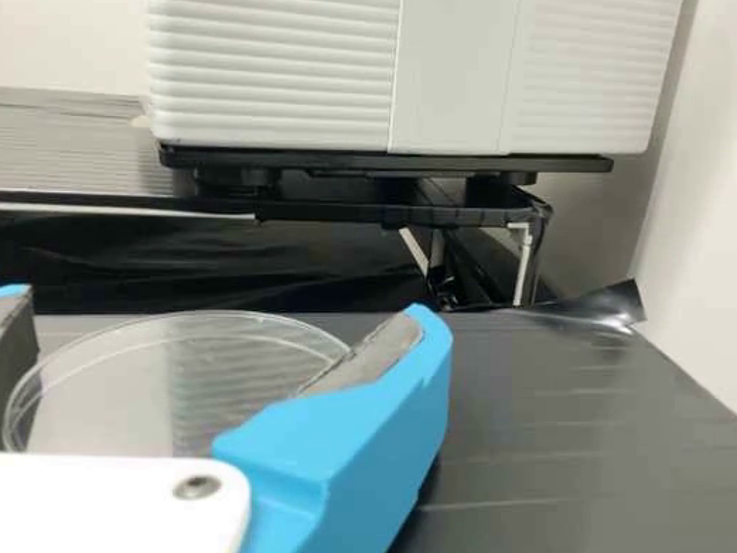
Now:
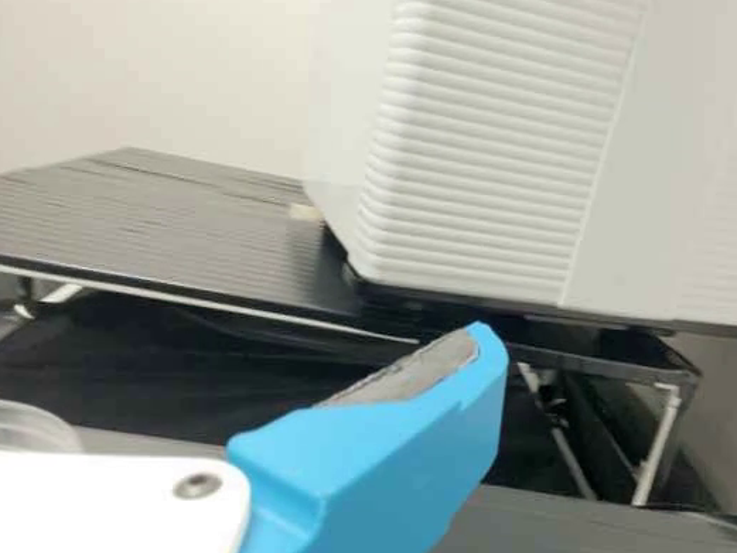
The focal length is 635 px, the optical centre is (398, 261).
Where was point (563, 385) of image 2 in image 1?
[451, 264]
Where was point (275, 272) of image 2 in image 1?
[98, 170]
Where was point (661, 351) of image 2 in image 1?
[515, 196]
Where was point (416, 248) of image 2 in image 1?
[214, 99]
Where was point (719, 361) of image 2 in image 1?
[582, 206]
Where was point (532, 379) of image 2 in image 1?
[422, 262]
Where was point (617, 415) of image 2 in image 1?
[488, 272]
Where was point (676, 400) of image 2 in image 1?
[529, 238]
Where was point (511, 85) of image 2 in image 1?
out of view
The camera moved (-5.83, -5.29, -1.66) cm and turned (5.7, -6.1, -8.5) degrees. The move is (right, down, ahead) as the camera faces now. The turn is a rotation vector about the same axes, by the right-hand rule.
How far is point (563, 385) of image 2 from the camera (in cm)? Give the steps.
In image 1: (451, 264)
Lens distortion: small
With the camera's turn undone = (451, 264) rotated by (-5.7, 6.1, 8.5) degrees = (514, 341)
Disparity in x = 514 - 563 = -49 px
Pixels from centre = 514 - 398 = 116 px
Depth = (focal length * move right - pixels from centre * move ahead) / disparity = (635 * (-5.83) - 116 * (-1.66)) / (-49) = (-3702.05 - (-192.56)) / (-49) = -3509.49 / (-49) = 71.6 cm
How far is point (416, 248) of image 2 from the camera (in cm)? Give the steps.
In image 1: (214, 99)
Lens distortion: small
With the camera's turn undone = (214, 99) rotated by (-5.7, 6.1, 8.5) degrees = (308, 148)
Disparity in x = 308 - 416 = -108 px
Pixels from centre = 308 - 398 = -90 px
Depth = (focal length * move right - pixels from centre * move ahead) / disparity = (635 * (-5.83) - (-90) * (-1.66)) / (-108) = (-3702.05 - 149.4) / (-108) = -3851.45 / (-108) = 35.7 cm
